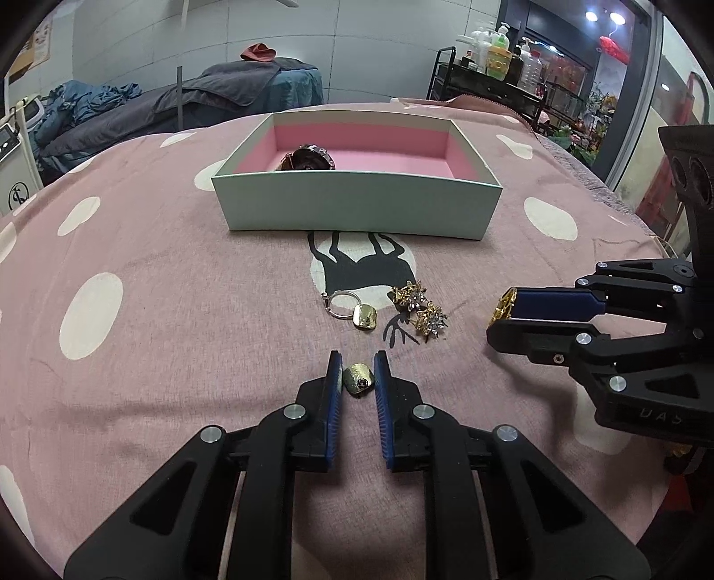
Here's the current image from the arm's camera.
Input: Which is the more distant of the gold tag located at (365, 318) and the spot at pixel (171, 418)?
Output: I think the gold tag located at (365, 318).
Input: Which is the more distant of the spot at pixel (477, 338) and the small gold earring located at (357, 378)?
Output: I think the spot at pixel (477, 338).
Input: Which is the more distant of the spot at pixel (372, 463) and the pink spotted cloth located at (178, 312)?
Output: I think the pink spotted cloth located at (178, 312).
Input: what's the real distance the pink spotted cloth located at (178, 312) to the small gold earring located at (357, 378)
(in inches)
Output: I get 4.3 in.
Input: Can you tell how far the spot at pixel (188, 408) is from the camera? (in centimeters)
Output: It's 10.1 cm away.
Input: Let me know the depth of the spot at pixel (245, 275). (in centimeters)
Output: 16.1 cm or so.
